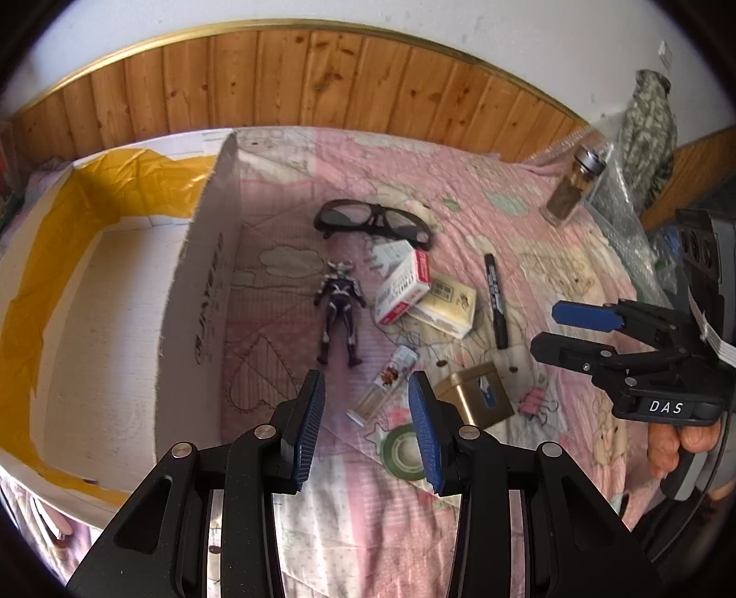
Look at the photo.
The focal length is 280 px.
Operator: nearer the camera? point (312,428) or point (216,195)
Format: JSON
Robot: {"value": "point (312,428)"}
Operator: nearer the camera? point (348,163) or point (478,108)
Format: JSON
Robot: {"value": "point (348,163)"}
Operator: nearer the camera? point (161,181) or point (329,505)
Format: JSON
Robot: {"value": "point (329,505)"}
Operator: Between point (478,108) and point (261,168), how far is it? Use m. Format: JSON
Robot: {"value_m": 0.47}
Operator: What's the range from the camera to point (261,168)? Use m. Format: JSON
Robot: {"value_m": 0.37}
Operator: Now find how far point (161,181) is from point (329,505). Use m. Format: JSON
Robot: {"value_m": 0.34}
